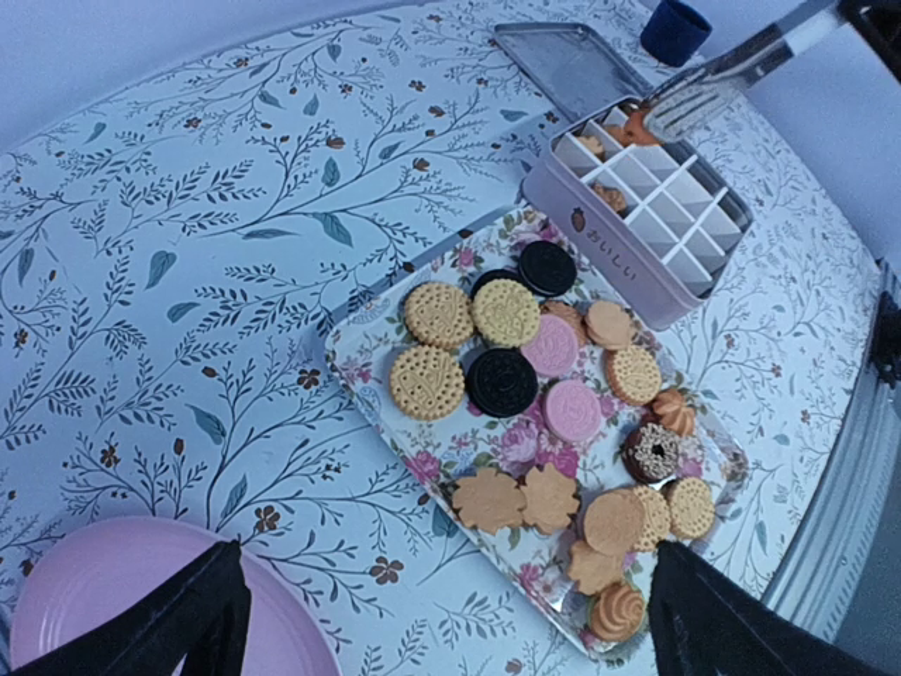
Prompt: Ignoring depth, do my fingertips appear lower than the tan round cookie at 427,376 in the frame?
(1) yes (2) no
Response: 1

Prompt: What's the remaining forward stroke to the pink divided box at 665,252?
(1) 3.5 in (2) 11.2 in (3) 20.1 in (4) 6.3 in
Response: 2

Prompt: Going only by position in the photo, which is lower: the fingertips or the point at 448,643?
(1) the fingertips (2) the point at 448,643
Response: 2

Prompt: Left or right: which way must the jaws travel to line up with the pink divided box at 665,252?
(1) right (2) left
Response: 1

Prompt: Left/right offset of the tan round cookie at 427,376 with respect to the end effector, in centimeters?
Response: Left: 1.3 cm

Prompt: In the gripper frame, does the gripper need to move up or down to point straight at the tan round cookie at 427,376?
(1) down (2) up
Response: 1

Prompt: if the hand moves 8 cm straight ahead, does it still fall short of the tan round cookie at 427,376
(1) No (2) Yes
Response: 2

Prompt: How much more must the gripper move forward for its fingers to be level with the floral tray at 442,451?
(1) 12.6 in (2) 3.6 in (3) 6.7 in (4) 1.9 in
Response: 3

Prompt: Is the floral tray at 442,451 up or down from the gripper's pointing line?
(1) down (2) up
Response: 1

